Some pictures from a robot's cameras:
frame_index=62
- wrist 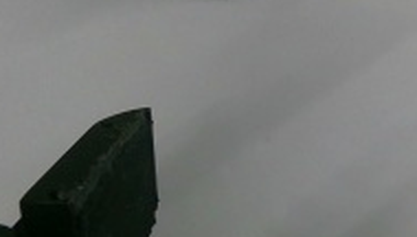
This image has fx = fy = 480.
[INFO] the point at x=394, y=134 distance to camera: 16.6 centimetres
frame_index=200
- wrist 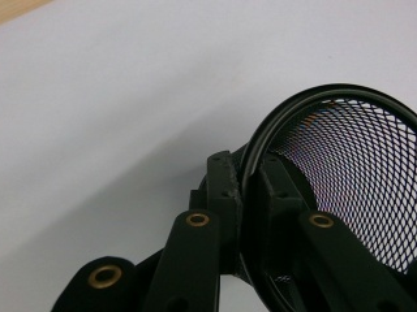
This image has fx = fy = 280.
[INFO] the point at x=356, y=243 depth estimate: 6.1 centimetres
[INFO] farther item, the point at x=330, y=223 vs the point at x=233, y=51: the point at x=233, y=51
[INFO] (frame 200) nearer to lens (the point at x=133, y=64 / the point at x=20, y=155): the point at x=20, y=155
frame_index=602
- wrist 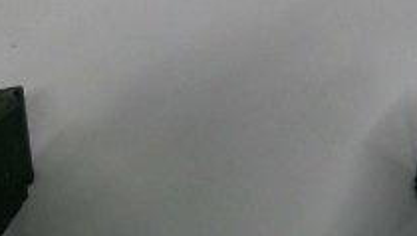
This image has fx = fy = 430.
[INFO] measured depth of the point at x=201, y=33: 11.9 centimetres
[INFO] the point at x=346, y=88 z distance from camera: 11.5 centimetres
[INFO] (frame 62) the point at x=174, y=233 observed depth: 15.8 centimetres
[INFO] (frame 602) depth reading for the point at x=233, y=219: 10.2 centimetres
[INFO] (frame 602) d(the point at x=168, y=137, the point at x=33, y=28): 5.0 centimetres
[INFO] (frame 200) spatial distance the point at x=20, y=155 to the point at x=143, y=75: 10.8 centimetres
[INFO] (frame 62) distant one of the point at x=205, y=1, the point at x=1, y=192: the point at x=205, y=1
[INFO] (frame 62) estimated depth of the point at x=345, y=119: 17.0 centimetres
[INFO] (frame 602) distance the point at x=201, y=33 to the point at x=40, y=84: 4.5 centimetres
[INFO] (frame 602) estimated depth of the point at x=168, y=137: 10.8 centimetres
